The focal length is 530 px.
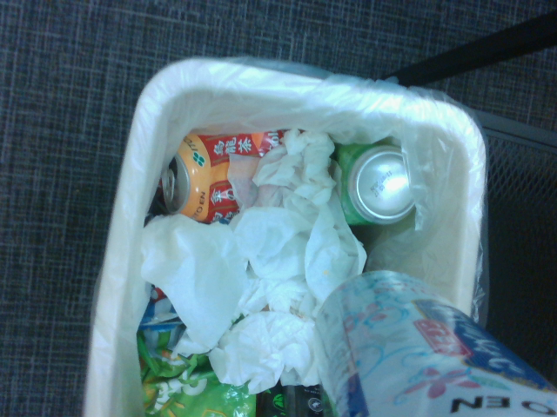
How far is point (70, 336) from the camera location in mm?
683

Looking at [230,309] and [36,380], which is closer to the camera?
[230,309]

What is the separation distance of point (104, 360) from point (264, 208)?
154 millimetres

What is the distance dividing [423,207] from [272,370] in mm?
181

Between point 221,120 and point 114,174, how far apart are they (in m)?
0.336

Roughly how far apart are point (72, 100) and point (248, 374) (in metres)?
0.393

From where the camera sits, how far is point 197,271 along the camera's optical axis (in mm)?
379

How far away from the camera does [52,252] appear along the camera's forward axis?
0.654m

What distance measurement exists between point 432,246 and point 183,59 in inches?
15.98

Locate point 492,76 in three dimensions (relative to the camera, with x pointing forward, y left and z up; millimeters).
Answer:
(732, -292, 174)

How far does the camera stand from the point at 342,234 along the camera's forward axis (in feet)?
1.310

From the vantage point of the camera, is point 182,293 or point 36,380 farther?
point 36,380

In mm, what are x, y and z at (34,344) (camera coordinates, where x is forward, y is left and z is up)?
(671, 309, -179)

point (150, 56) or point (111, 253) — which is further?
point (150, 56)

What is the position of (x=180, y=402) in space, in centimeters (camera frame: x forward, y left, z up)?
(45.0, 8.4, -16.9)

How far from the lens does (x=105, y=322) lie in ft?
0.975

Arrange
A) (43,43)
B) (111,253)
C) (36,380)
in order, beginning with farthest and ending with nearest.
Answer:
(36,380)
(43,43)
(111,253)

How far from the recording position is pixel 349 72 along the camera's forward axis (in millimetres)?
690

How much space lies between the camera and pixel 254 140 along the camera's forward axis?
0.410 meters

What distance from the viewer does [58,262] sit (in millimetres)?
658

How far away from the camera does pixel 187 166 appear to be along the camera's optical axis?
0.380 meters

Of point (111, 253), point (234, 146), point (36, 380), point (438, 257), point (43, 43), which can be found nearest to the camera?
point (111, 253)

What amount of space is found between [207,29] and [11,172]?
287mm
